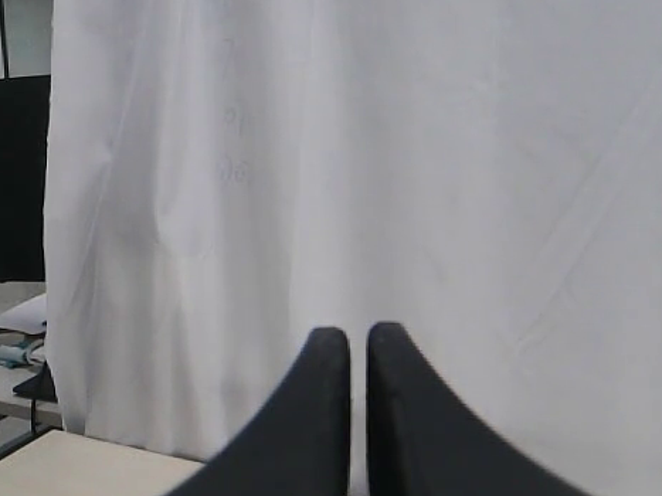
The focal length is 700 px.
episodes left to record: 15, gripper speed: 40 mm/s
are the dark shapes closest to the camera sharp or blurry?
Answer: blurry, out of focus
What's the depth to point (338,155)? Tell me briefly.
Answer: 80.6 centimetres or so.
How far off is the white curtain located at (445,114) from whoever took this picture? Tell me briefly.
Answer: Roughly 75.5 centimetres.
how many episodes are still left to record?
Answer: there are 15 episodes left to record.
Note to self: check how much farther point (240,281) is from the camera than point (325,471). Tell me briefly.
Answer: 82.3 centimetres farther.
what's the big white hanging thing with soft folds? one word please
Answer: curtain
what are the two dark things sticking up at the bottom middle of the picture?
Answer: the gripper's fingers
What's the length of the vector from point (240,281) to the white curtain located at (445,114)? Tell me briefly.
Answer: About 33.7 centimetres, straight-line.
